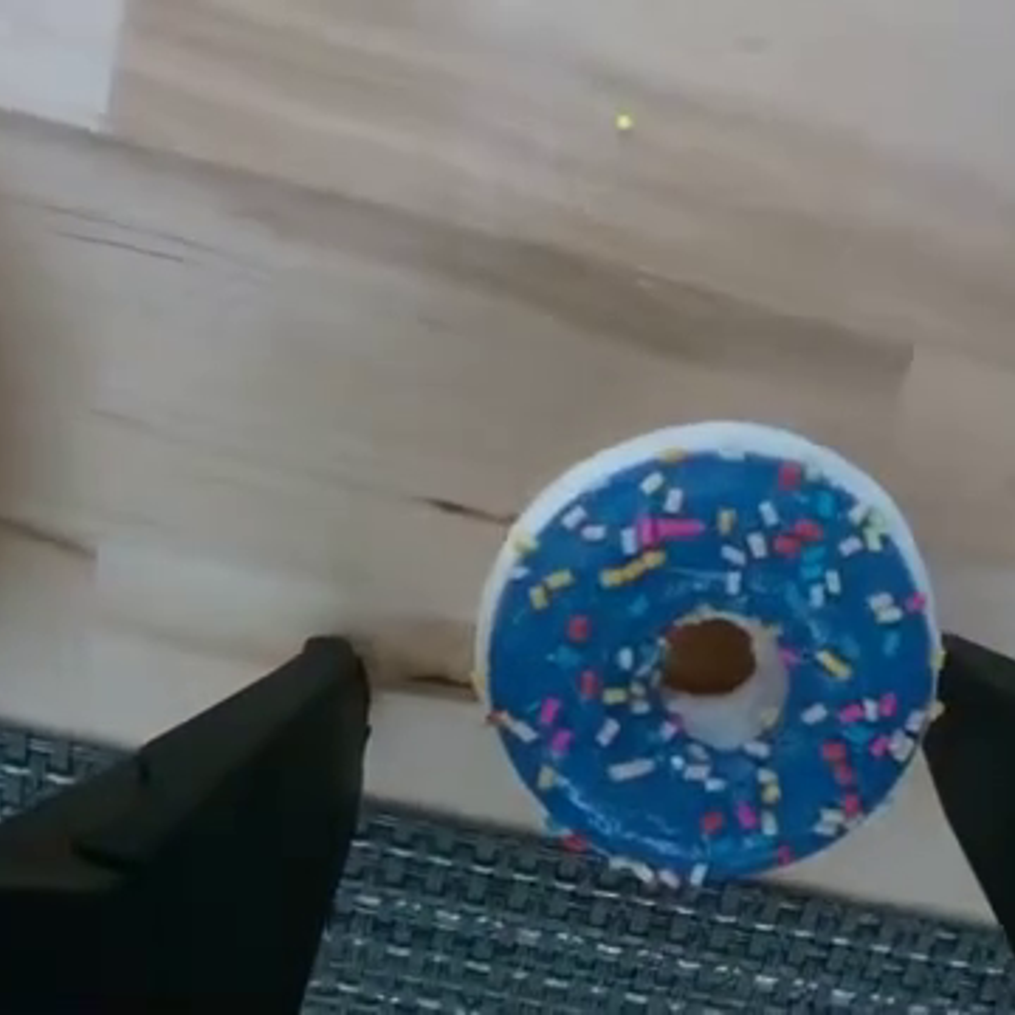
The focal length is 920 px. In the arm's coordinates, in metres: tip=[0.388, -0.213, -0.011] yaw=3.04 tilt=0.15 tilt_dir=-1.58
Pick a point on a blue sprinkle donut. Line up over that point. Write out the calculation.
Blue sprinkle donut: at (714, 655)
Where the gripper would land: (650, 669)
Error right in the image ≈ 0.006 m
Error up in the image ≈ 0.006 m
Image right, in the arm's axes = (cos(yaw), sin(yaw)) = (cos(3.04), sin(3.04)) = (-0.995, 0.101)
Image up, in the arm's axes = (-sin(yaw), cos(yaw)) = (-0.101, -0.995)
Move = error right × image right + error up × image up = 0.006 × (-0.995, 0.101) + 0.006 × (-0.101, -0.995) = (-0.007, -0.005) m
New position = tip + move = (0.388, -0.213) + (-0.007, -0.005) = (0.381, -0.218) m
Distance to move = √((-0.007)² + (-0.005)²) = 0.009 m
Lined up before moving (within 0.02 m)? 0.009 < 0.02, so yes
